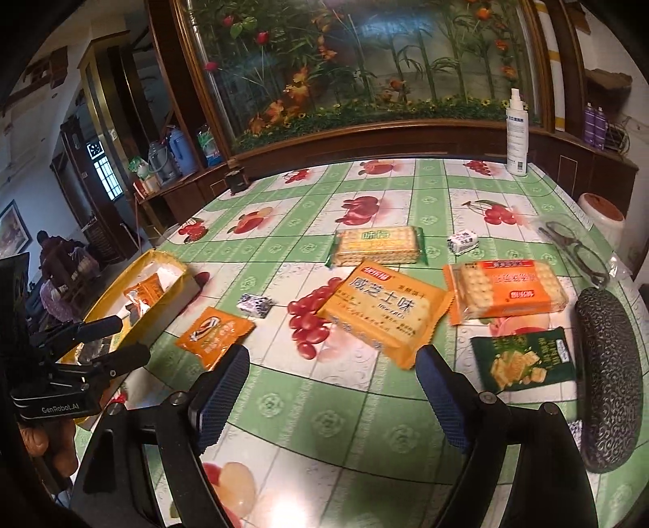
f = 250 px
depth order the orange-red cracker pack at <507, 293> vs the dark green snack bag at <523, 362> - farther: the orange-red cracker pack
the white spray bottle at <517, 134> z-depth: 29.9 cm
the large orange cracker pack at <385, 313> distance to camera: 19.1 cm
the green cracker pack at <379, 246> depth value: 25.5 cm
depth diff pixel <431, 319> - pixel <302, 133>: -95.9 cm
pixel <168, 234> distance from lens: 179.5 cm
